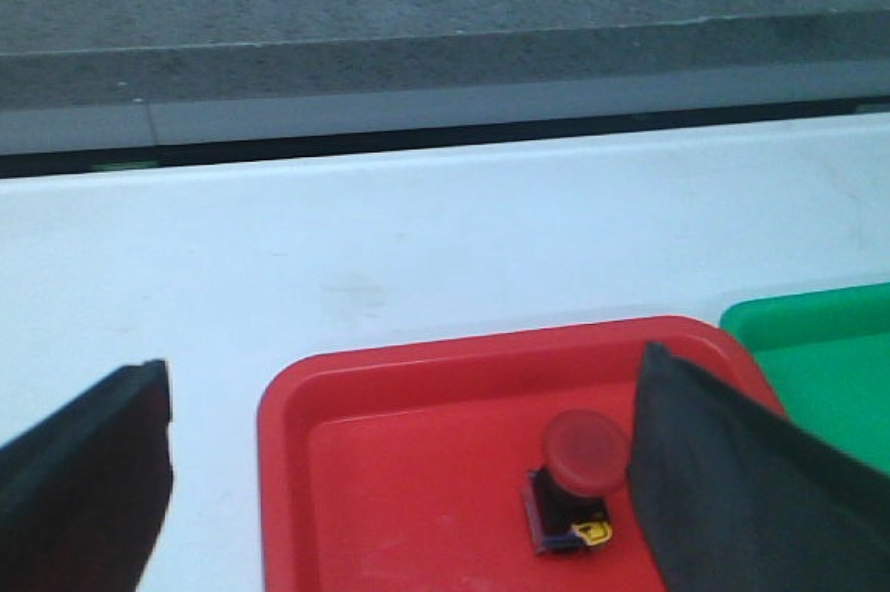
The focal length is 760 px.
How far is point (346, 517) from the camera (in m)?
0.37
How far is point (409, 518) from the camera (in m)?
0.37
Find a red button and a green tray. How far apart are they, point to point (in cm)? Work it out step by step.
Red button: at (586, 449), depth ≈ 31.4 cm
Green tray: at (822, 344), depth ≈ 45.3 cm
Gap across the image ≈ 17.4 cm
Depth gap = 45.3 - 31.4 = 13.9 cm
Straight-line distance = √(gap across the image² + depth gap²) = √(17.4² + 13.9²) = 22.3 cm
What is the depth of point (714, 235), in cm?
50.8
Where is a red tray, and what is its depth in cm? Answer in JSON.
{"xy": [397, 452], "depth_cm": 38.9}
